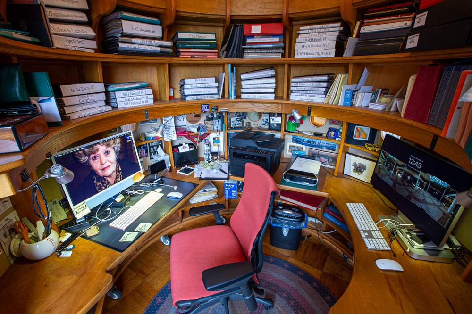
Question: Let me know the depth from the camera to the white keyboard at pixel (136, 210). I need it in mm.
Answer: 1653 millimeters

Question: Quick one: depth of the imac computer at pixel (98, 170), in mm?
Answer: 1568 millimeters

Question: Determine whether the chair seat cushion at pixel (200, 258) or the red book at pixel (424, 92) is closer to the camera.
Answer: The red book

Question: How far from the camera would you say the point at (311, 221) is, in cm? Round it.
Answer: 237 centimeters

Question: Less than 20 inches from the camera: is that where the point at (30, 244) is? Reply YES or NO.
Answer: NO

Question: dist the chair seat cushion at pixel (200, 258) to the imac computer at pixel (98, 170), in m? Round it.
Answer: 0.78 meters

